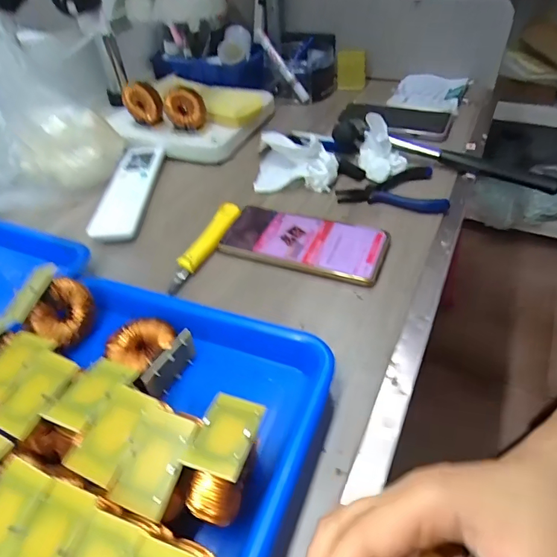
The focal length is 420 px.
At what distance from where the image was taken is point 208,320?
33.9 cm

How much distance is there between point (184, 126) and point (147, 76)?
27.8cm

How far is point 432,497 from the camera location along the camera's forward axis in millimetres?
174

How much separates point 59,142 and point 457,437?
103.4cm

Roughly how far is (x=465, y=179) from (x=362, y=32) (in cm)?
49.2

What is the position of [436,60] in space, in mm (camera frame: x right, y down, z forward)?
(348, -481, 933)

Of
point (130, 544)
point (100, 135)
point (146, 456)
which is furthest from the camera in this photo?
point (100, 135)

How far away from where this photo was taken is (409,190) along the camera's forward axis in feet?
1.704

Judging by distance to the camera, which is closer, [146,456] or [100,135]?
[146,456]

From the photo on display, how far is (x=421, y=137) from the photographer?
58.1 centimetres

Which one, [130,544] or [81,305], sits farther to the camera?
[81,305]

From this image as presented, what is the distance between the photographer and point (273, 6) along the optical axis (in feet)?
2.396

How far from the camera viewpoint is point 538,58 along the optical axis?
1.098 metres

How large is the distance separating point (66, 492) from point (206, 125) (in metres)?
0.502

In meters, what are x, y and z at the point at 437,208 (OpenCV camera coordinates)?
(0.172, -0.076, 0.457)

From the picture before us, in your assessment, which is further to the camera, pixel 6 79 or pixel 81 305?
pixel 6 79

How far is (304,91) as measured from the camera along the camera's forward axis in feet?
2.210

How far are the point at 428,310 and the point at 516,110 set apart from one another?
1055mm

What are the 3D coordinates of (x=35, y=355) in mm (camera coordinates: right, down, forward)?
(-159, 51, 277)

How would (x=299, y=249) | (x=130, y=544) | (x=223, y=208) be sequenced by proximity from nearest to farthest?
1. (x=130, y=544)
2. (x=299, y=249)
3. (x=223, y=208)

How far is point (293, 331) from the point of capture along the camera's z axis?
31.9cm

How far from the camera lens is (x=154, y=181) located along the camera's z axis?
532mm

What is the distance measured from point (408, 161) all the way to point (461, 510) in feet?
1.424
